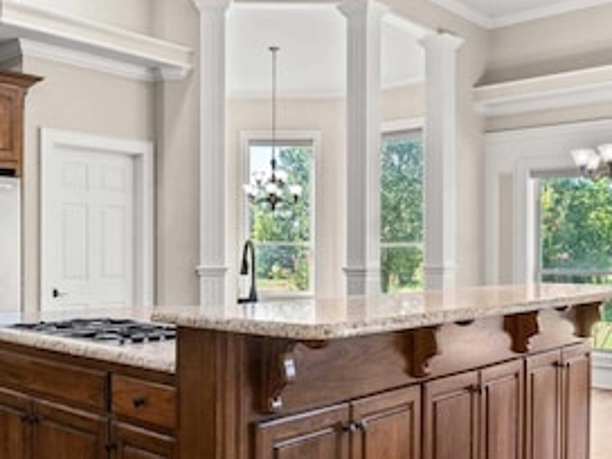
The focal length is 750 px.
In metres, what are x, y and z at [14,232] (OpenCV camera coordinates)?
(-1.98, 0.02, 4.93)

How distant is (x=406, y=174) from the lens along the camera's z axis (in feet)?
31.1

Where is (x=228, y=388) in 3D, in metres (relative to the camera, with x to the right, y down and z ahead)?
(-0.20, 0.40, 1.87)

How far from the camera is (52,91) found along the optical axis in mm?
5351

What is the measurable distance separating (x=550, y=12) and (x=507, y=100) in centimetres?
90

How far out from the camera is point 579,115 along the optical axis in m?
7.08

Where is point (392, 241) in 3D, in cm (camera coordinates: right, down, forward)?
(107, 16, 956)

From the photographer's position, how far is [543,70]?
7306 millimetres

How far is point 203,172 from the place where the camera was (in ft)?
19.0

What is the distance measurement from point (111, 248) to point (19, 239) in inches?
34.9

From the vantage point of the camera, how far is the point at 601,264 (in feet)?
23.4

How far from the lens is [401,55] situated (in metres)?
8.17

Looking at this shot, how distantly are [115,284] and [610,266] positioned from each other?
4.49 meters

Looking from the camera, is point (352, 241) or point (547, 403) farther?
point (352, 241)

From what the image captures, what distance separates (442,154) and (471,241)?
1018mm

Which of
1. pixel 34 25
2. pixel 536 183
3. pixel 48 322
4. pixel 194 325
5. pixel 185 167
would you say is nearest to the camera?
pixel 194 325

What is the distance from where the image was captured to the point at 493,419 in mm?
2908

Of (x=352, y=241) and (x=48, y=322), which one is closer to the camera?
(x=48, y=322)

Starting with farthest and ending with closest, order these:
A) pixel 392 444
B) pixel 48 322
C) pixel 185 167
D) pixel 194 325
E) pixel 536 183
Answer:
pixel 536 183 → pixel 185 167 → pixel 48 322 → pixel 392 444 → pixel 194 325

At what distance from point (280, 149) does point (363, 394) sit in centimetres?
766

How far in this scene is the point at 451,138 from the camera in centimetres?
693

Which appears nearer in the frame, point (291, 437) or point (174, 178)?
point (291, 437)

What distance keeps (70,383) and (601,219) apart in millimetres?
5899
